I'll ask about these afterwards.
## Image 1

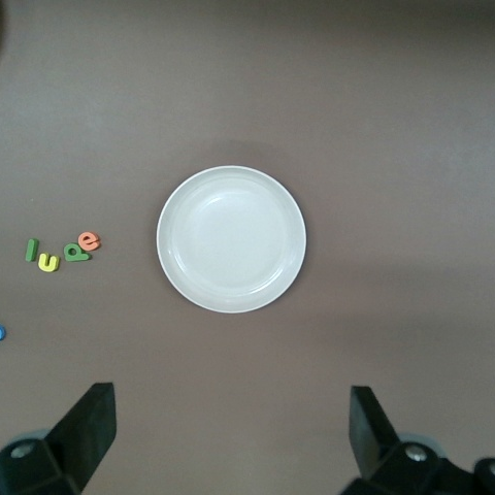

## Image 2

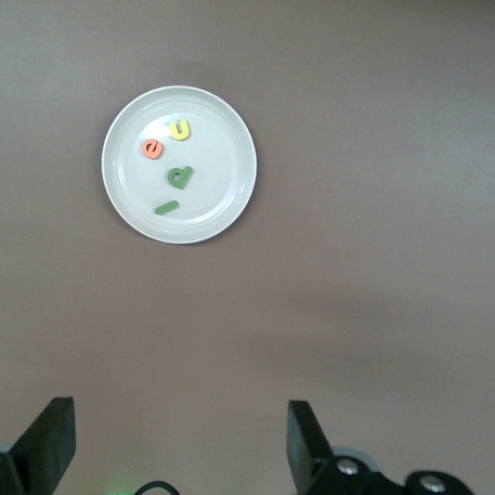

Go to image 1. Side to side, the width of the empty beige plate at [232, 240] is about 20.0cm.
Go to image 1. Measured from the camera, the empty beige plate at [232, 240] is 55.3cm away.
